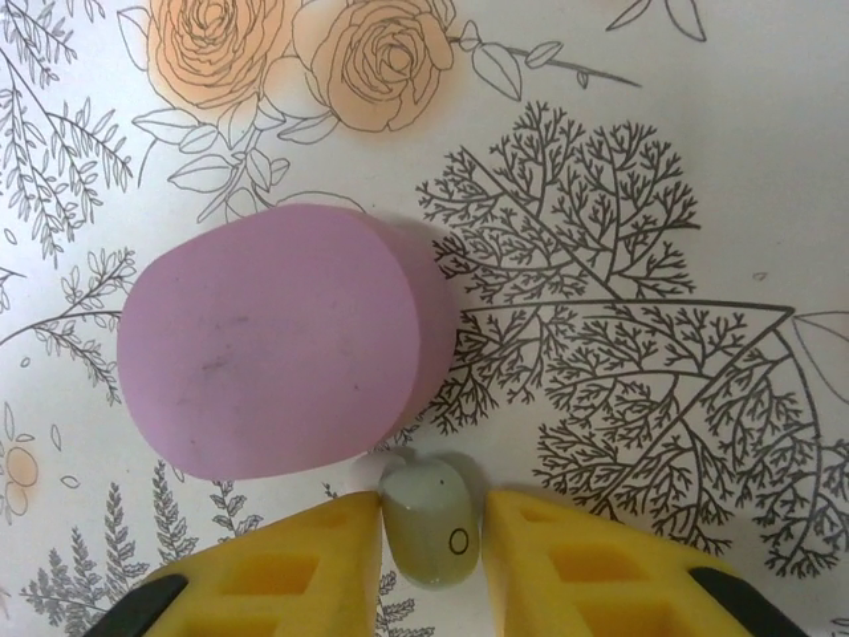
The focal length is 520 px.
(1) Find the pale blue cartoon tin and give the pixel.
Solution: not in the image
(2) Point to a pale earbud.
Solution: (x=427, y=515)
